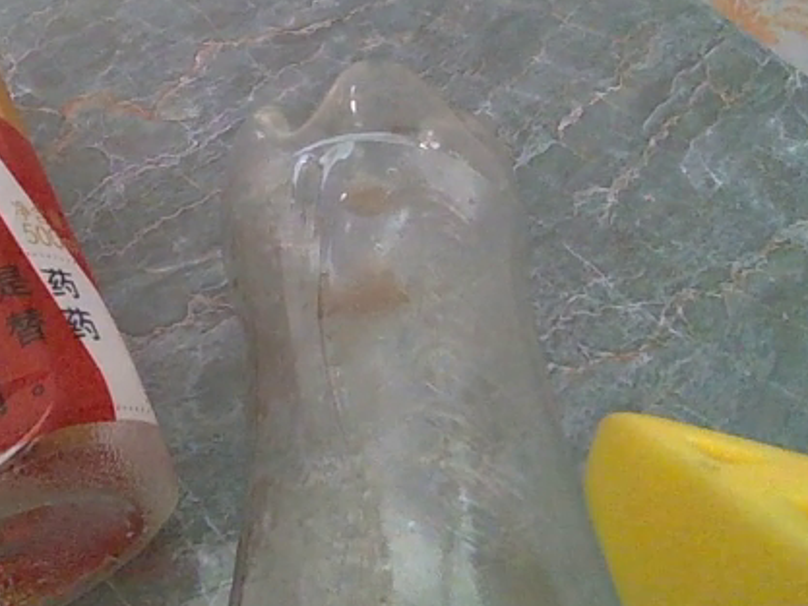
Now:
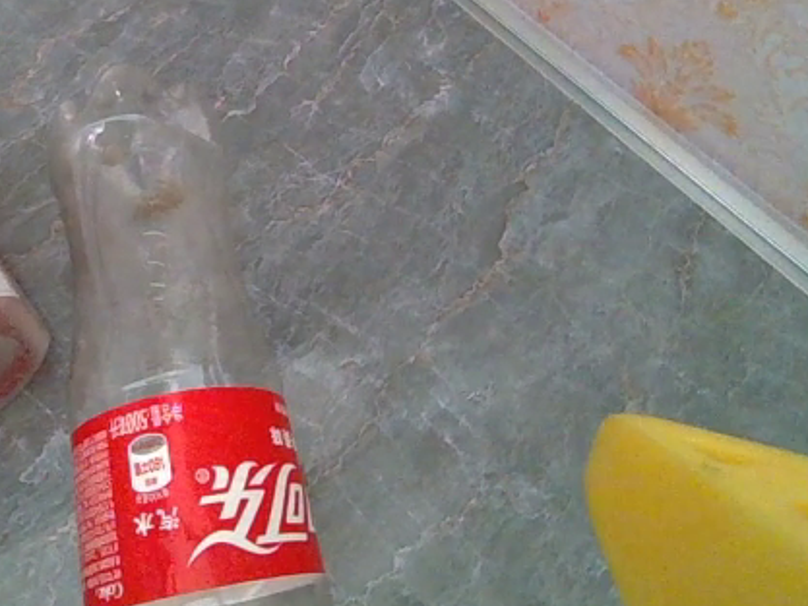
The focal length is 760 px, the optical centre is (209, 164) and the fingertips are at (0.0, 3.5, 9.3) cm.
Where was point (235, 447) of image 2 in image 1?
out of view
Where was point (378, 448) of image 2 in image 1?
out of view
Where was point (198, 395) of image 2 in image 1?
out of view
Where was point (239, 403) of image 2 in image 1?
out of view
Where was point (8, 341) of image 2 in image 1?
[115, 501]
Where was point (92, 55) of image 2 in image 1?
[272, 72]
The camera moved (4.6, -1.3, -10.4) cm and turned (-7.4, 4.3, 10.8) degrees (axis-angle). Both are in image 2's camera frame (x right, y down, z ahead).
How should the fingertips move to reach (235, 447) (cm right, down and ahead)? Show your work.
Same point in image 1: out of view, so can't triangulate
Estimated depth ≈ 18.7 cm
Right of the camera = (x - centre x) × depth / focal length = (235 - 209) × 18.7 / 760 = 0.6 cm
Down from the camera = (y - centre y) × depth / focal length = (447 - 164) × 18.7 / 760 = 7.0 cm
From the fingertips = (right, down, depth) - fingertips = (0.6, 7.0, 18.7) - (0.0, 3.5, 9.3) = (0.6, 3.5, 9.4) cm
Between the fingers? no
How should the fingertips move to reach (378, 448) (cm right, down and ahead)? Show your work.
Same point in image 1: out of view, so can't triangulate
Estimated depth ≈ 23.7 cm
Right of the camera = (x - centre x) × depth / focal length = (378 - 209) × 23.7 / 760 = 5.3 cm
Down from the camera = (y - centre y) × depth / focal length = (448 - 164) × 23.7 / 760 = 8.9 cm
From the fingertips = (right, down, depth) - fingertips = (5.3, 8.9, 23.7) - (0.0, 3.5, 9.3) = (5.3, 5.4, 14.4) cm
Between the fingers? no
